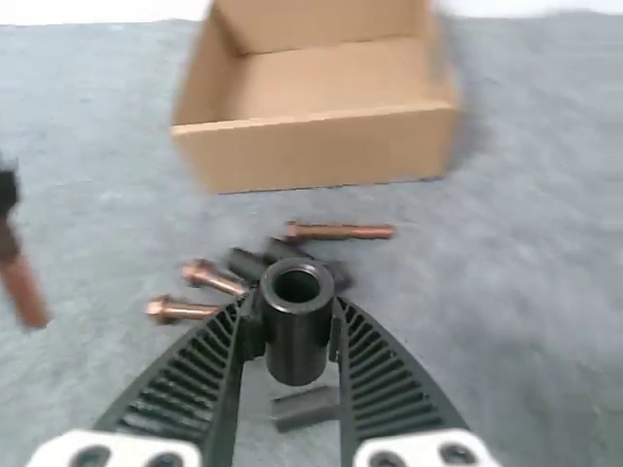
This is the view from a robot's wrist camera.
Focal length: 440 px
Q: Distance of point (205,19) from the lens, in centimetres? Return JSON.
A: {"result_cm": 38.8}
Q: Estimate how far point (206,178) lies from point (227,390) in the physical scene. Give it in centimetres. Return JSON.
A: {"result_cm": 25.8}
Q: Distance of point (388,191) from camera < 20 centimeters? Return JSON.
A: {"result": false}
